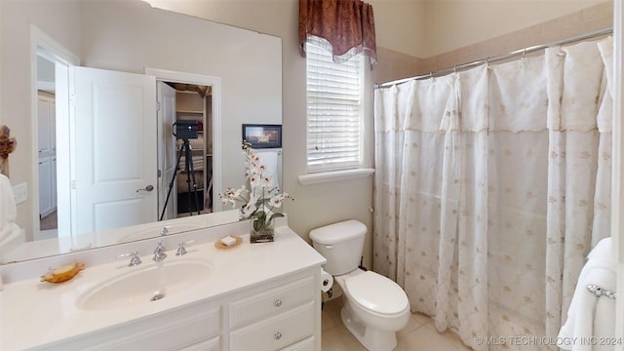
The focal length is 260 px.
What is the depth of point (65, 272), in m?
1.094
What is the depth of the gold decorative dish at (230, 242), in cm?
145.3
